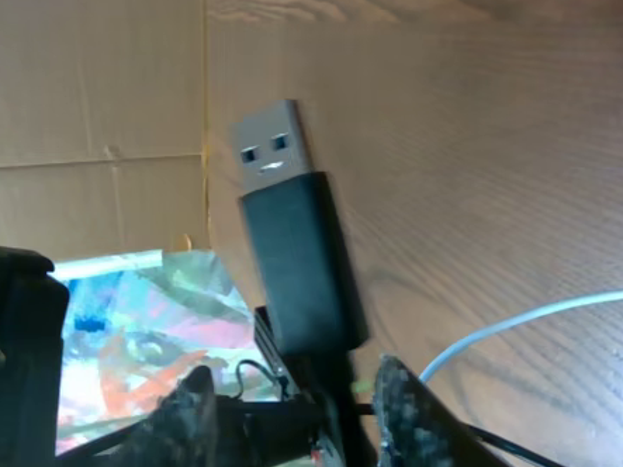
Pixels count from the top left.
the spot at (44, 148) camera distance	78.2 centimetres
less depth (the spot at (110, 23) vs the spot at (186, 352))	the spot at (110, 23)
farther object (the spot at (428, 307) | the spot at (138, 445))	the spot at (428, 307)
viewer distance to the spot at (298, 374)	53.1 centimetres
d(the spot at (138, 445), the spot at (44, 148))	86.6 centimetres
the spot at (529, 431) depth estimate	27.0 centimetres
the spot at (428, 307) distance from the spot at (186, 352)	90.0 centimetres
Euclidean distance the spot at (110, 23) to the spot at (529, 431)	80.7 centimetres
